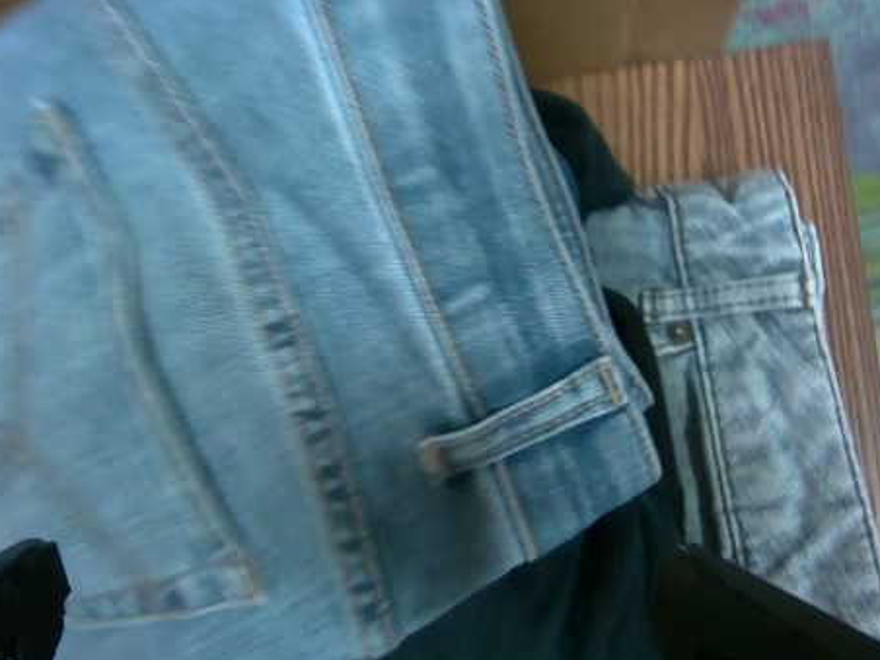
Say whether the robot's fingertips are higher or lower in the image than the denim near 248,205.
lower
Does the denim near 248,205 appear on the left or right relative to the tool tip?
left
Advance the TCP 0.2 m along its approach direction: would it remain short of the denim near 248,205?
nope
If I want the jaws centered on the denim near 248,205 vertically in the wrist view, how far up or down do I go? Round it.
up by 0.03 m
